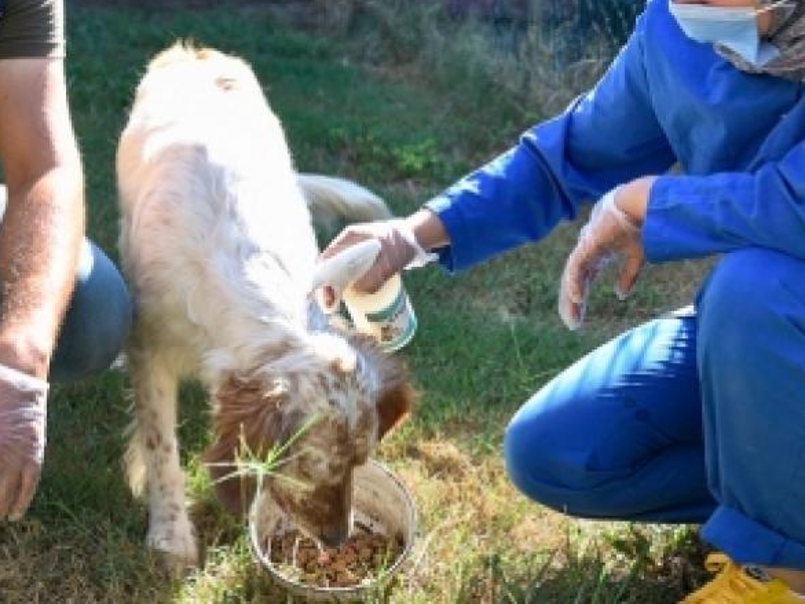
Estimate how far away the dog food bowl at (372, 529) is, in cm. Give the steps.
Edges: (246, 529), (418, 529)
True size ≈ 32.1 cm
Apparent size = 418 - 246 = 172 px
Focal length ≈ 1710 px
Depth = focal length × true size / apparent size = 1710 × 32.1 / 172 = 319.1 cm
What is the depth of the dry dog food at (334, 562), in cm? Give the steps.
Edges: (270, 566), (404, 544)
True size ≈ 25.2 cm
Apparent size = √((404 - 270)² + (566 - 544)²) = 136 px
Depth = focal length × true size / apparent size = 1710 × 25.2 / 136 = 316.9 cm
